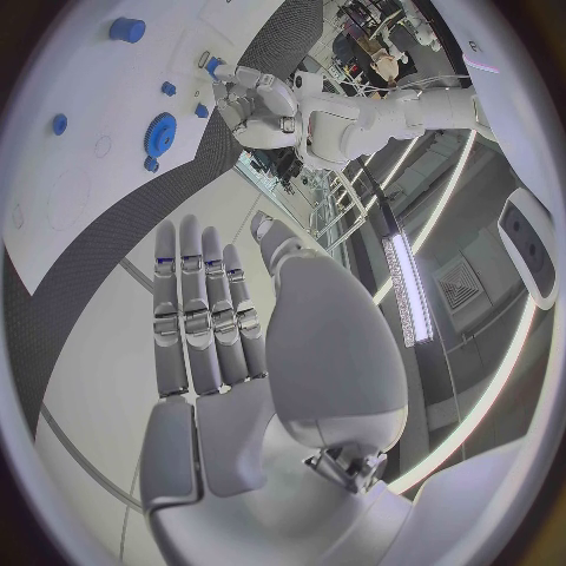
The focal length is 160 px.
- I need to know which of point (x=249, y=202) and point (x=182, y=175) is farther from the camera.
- Point (x=249, y=202).
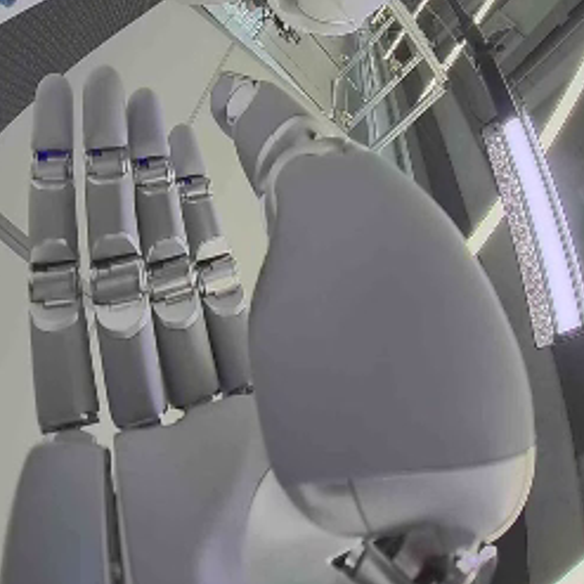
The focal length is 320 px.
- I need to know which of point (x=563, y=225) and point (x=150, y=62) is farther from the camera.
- Point (x=150, y=62).
